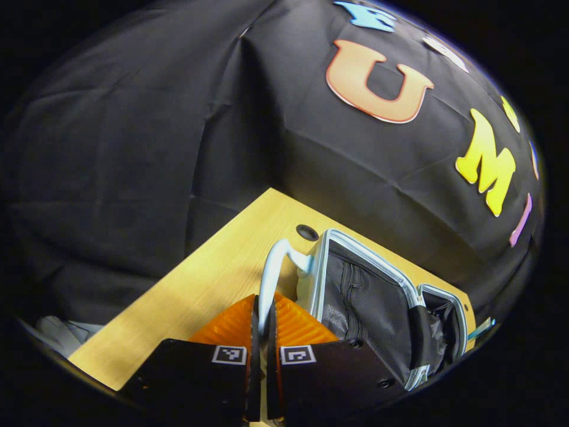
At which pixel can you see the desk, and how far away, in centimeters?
(198, 284), 18.5 centimeters

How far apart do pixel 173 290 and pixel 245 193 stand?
0.408 m

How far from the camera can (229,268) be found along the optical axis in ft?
0.753

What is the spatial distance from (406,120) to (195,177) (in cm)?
61.7

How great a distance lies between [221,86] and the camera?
35.5cm

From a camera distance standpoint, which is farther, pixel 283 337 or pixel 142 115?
pixel 142 115

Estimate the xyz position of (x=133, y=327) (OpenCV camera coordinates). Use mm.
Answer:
(-138, 121, 99)

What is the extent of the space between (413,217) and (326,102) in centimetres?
42.5

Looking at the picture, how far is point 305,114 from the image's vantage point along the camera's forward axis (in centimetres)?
40.8

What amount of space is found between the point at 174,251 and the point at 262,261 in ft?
1.487

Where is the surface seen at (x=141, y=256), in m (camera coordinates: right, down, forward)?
(-0.486, 0.168, 0.491)

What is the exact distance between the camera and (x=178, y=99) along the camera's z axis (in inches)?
12.10

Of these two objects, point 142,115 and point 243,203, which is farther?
point 243,203

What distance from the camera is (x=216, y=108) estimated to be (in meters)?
0.387

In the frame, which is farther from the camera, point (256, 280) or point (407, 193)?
point (407, 193)

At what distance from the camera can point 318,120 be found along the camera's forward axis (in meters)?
0.410

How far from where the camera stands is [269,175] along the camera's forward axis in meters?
0.505

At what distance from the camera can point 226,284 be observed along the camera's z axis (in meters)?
0.205

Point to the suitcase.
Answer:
[364, 296]
